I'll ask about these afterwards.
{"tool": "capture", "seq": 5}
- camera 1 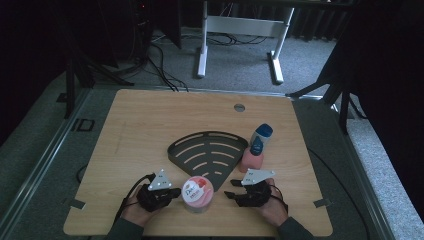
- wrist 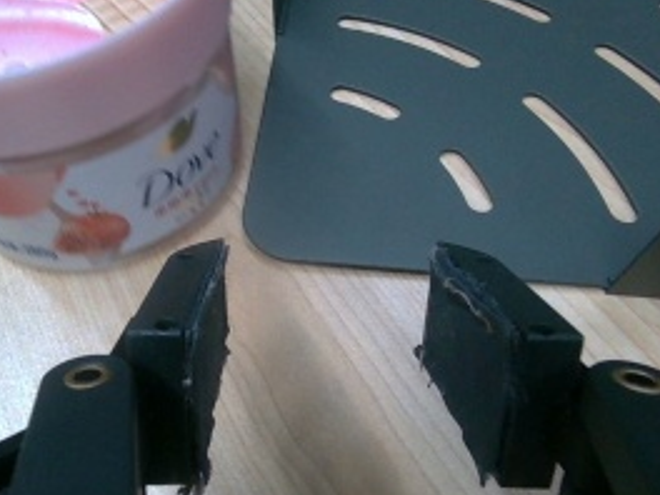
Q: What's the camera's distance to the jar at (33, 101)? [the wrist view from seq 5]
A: 9.7 cm
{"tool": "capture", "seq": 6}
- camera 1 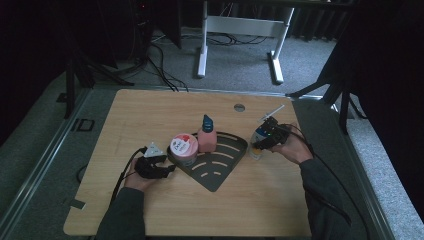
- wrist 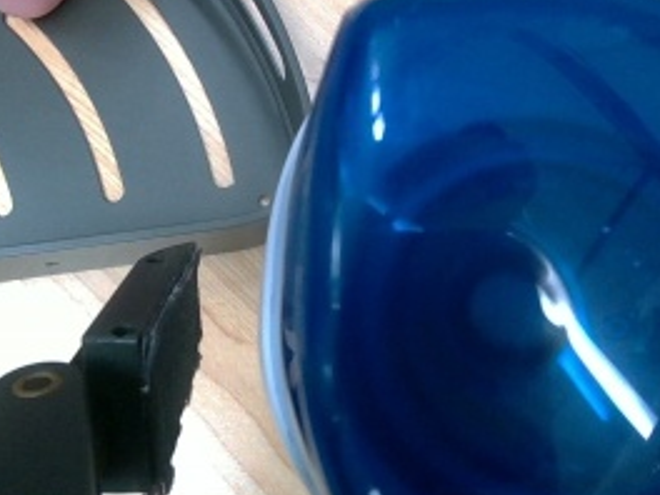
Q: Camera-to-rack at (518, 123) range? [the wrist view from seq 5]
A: 18.7 cm
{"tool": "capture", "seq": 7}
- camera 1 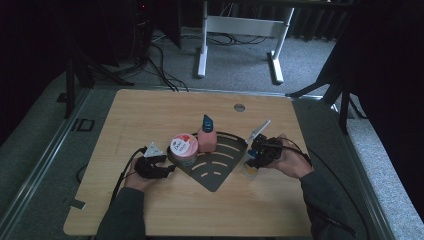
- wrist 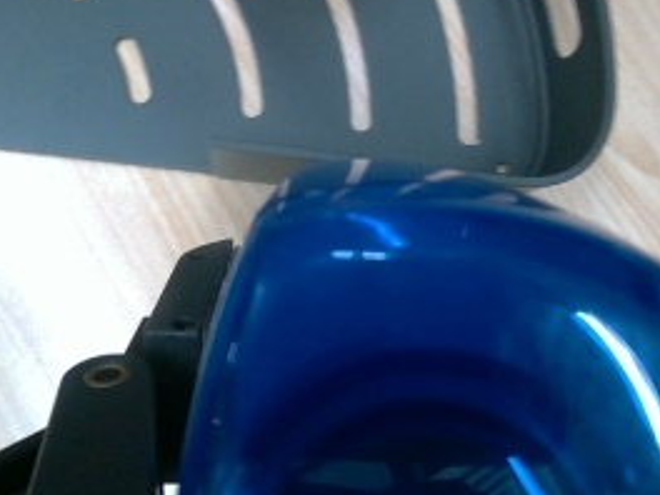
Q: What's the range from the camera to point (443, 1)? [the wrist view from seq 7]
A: 21.3 cm
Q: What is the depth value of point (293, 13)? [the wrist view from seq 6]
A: 21.3 cm
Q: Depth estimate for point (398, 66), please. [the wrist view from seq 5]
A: 20.2 cm
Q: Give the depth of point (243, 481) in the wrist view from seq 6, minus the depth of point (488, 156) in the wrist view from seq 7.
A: -2.7 cm
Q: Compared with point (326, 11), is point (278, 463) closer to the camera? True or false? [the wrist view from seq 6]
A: True
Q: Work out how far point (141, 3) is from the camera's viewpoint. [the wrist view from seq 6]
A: 20.5 cm
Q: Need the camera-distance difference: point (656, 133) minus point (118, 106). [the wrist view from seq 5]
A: 7.9 cm
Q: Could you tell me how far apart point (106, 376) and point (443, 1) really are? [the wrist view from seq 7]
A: 19.3 cm
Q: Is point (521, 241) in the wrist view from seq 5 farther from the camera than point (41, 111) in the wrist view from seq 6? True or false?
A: False
